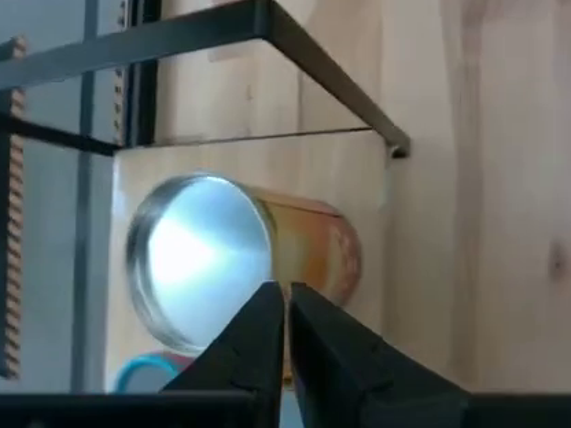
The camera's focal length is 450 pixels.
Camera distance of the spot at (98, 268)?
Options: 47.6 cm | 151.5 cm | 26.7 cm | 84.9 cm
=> 151.5 cm
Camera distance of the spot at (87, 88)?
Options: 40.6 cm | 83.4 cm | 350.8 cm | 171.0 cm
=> 171.0 cm
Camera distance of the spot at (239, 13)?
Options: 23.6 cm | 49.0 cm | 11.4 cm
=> 11.4 cm
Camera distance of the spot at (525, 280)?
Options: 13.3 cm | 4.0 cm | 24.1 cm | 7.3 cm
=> 24.1 cm
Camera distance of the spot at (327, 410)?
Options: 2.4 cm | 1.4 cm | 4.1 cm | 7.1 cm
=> 7.1 cm
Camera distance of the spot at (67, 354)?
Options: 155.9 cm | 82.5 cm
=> 155.9 cm
